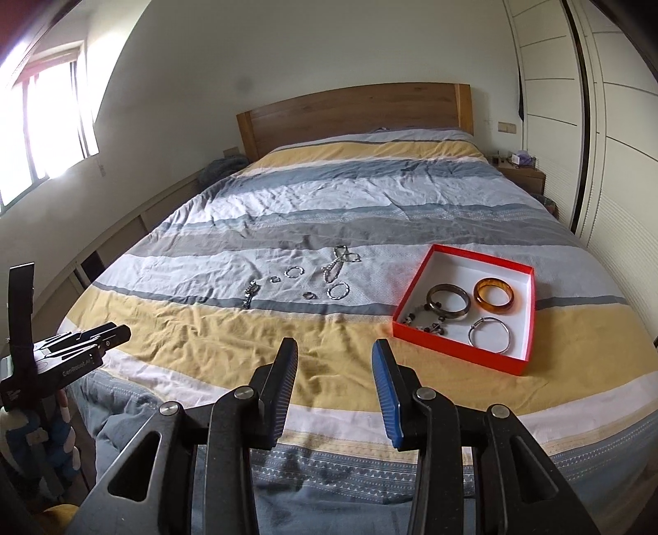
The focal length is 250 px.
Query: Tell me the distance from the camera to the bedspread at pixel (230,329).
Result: about 16.4 in
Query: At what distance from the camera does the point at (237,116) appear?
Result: about 67.1 in
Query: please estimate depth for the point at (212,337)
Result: about 16.1 in
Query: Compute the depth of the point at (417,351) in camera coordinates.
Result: about 13.0 in
